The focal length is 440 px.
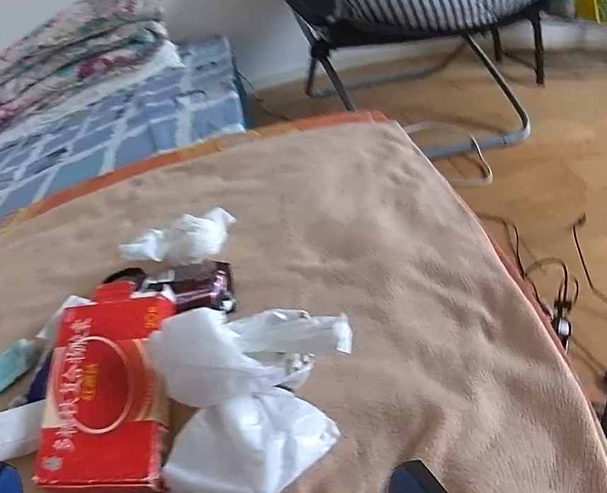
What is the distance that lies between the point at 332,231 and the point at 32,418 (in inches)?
10.58

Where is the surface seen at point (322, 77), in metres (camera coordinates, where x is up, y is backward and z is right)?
(0.667, -1.633, 0.102)

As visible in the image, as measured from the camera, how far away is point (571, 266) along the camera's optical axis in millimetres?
703

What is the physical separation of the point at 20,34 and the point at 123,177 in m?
1.489

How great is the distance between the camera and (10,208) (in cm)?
69.8

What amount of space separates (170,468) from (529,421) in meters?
0.203

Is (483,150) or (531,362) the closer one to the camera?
(531,362)

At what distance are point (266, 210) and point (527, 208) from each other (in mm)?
690

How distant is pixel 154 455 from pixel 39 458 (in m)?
0.074

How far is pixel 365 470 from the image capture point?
0.200m

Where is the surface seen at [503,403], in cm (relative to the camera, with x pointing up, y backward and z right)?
(-8.1, -22.0, 11.9)

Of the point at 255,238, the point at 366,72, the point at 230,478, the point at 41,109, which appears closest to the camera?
the point at 230,478

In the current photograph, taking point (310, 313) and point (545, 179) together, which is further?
point (545, 179)

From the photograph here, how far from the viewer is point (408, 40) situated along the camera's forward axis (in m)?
0.840

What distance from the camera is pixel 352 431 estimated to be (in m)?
0.220

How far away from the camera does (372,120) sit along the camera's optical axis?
0.576 meters

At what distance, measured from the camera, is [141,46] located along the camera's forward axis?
45.35 inches

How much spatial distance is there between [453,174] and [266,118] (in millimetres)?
736

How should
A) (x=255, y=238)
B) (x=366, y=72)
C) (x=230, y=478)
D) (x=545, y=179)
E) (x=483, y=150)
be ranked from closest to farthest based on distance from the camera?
(x=230, y=478)
(x=255, y=238)
(x=545, y=179)
(x=483, y=150)
(x=366, y=72)

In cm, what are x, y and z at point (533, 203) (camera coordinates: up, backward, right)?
(11.7, -85.9, 50.8)

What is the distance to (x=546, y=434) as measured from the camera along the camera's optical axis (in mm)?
200

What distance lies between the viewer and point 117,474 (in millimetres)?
193

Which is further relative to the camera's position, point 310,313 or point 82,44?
point 82,44
